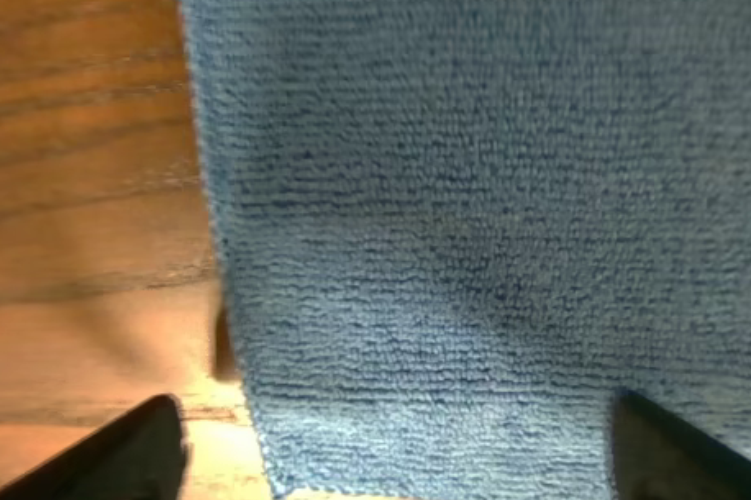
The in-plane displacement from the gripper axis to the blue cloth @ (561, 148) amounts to 3 centimetres to the right and 5 centimetres up.
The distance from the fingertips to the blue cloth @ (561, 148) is 6 centimetres.
